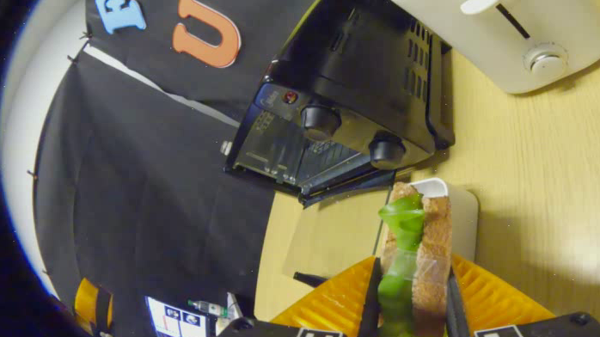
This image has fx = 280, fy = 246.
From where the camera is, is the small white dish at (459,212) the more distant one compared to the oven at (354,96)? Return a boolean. false
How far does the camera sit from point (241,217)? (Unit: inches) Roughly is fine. 45 inches
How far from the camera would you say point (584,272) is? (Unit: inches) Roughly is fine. 3 inches
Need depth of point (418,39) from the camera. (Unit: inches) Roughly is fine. 10 inches
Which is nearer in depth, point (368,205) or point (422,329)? point (422,329)
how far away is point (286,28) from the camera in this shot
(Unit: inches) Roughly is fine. 27 inches
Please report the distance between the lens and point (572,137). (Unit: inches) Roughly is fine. 5 inches
